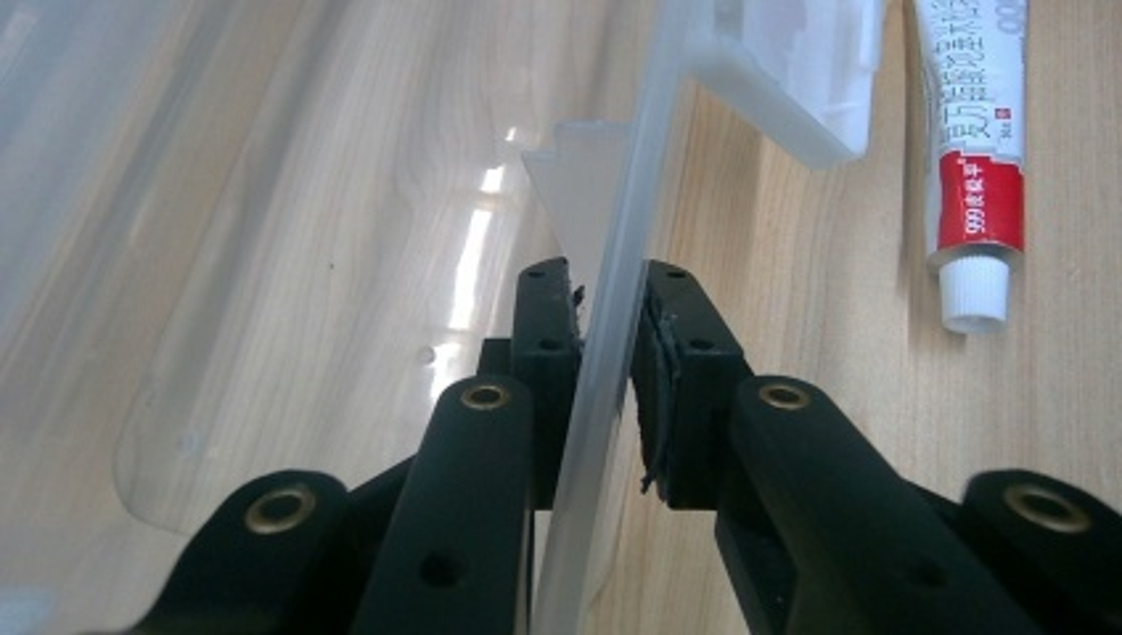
**Work out how long the lid located at (x=975, y=273) is. (Unit: inches) Number only.**
0.8

**which one closer to camera, the tube or the lid located at (x=975, y=273)?**
lid

